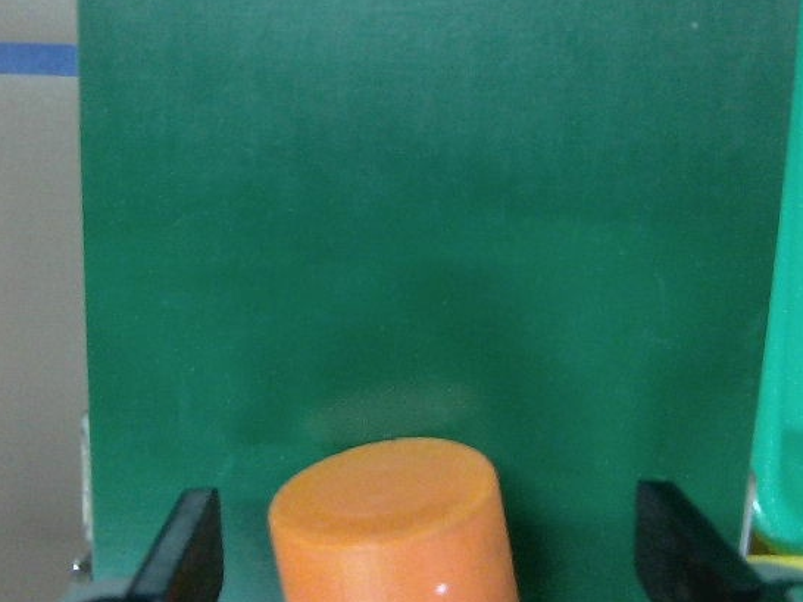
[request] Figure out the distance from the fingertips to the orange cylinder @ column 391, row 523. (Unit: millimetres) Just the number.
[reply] 40
